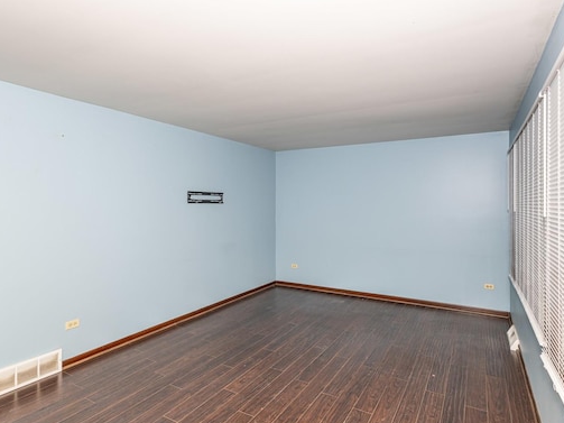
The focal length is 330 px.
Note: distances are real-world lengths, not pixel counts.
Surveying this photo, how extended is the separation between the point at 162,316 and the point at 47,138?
2328 mm

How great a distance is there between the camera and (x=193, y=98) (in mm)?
3121

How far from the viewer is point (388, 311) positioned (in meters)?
4.65

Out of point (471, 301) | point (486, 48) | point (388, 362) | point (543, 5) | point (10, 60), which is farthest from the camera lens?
point (471, 301)

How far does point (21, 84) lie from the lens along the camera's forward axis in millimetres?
2862

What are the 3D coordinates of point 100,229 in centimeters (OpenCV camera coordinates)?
(-188, 18, 352)

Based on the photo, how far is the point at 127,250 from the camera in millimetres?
3765

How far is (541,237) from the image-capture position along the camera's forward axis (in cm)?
196

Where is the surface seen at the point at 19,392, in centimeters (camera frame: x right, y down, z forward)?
(-217, 149, 288)

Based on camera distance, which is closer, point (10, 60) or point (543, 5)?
point (543, 5)

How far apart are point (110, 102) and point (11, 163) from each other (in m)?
1.00

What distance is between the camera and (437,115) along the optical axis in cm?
353

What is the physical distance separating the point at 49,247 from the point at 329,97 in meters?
2.93

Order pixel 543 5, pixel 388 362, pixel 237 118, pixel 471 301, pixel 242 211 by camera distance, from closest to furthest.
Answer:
pixel 543 5 < pixel 388 362 < pixel 237 118 < pixel 471 301 < pixel 242 211

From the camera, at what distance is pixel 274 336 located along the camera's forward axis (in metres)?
3.90

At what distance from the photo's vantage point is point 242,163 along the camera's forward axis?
544cm

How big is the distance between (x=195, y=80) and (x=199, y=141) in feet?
6.60

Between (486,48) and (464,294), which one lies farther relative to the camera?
(464,294)

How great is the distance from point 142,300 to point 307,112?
287cm

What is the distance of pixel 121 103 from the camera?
3.35m

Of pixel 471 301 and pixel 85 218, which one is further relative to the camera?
pixel 471 301

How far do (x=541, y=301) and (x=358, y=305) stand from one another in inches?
124

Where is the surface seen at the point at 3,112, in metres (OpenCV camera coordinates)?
(-2.31, -0.83, 2.82)
